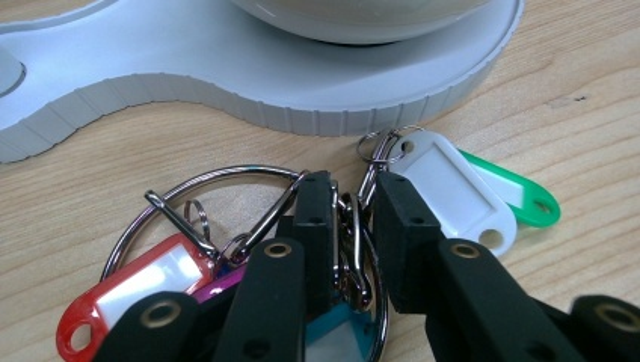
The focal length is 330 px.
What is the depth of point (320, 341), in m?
0.090
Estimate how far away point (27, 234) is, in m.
0.112
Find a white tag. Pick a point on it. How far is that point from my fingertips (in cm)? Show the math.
Where the fingertips would meet: pixel (348, 203), depth ≈ 11.4 cm
White tag: pixel (474, 214), depth ≈ 9.5 cm
Ahead = object depth − fingertip depth = 9.5 − 11.4 = -1.9 cm
Right of the fingertips ≈ 3.5 cm
Down from the fingertips ≈ 0.2 cm
Total distance = √(ahead² + right² + down²) = √((-1.9)² + 3.5² + 0.2²) = 4.0 cm
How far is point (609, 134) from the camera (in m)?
0.125
